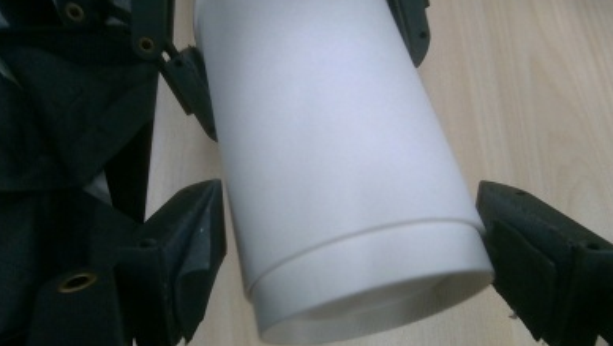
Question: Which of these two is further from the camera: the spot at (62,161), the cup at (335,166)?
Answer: the spot at (62,161)

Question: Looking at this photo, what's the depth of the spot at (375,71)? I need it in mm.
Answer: approximately 78 millimetres

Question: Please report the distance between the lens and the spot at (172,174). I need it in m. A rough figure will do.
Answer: approximately 0.18 metres

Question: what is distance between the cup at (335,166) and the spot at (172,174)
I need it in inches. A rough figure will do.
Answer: approximately 5 inches

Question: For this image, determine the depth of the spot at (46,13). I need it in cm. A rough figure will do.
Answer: approximately 40 centimetres

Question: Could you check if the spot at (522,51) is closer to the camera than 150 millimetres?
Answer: no

